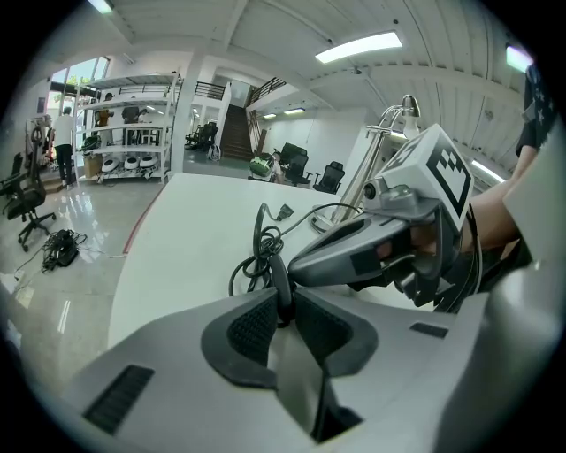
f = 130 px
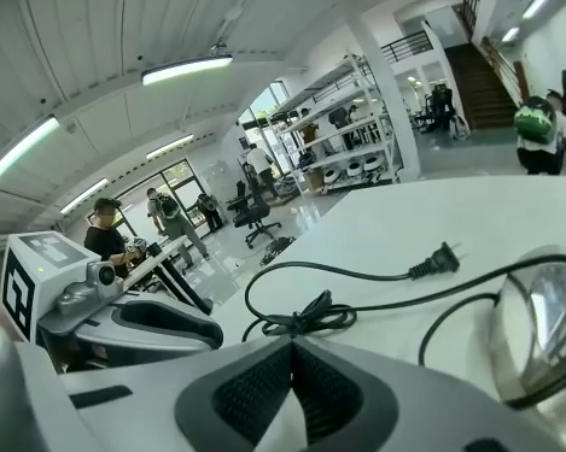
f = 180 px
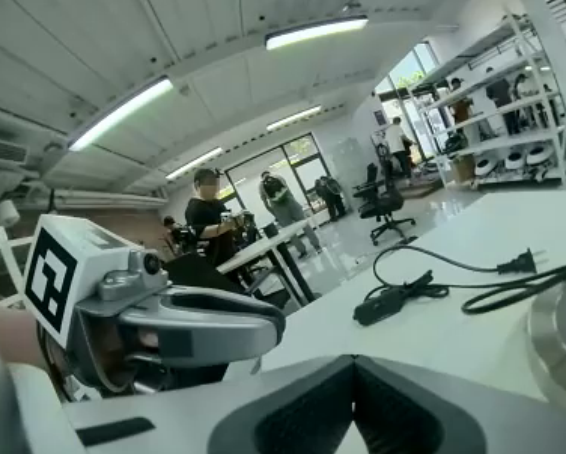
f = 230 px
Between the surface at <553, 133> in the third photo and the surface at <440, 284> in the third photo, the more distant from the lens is the surface at <553, 133> in the third photo.
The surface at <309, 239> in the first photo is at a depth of 23.3 cm.
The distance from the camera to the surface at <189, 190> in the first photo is 26.4 cm.
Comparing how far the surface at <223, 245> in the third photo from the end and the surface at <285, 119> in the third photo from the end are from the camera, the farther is the surface at <285, 119> in the third photo from the end.
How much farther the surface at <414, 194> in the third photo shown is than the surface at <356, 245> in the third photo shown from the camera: 49.0 cm.
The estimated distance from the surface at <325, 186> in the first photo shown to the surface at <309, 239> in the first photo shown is 311.5 cm.
